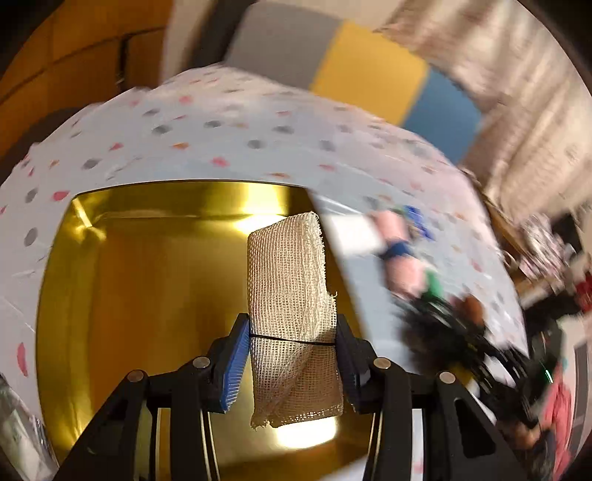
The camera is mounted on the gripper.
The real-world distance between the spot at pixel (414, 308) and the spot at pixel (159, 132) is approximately 0.490 m.
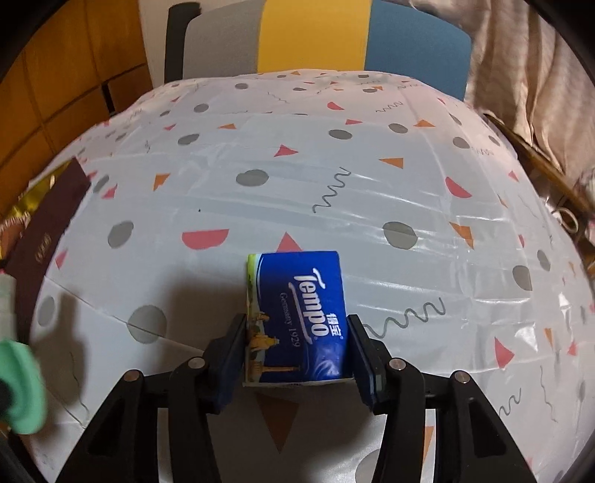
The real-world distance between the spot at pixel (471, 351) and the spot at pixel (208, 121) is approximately 0.418 m.
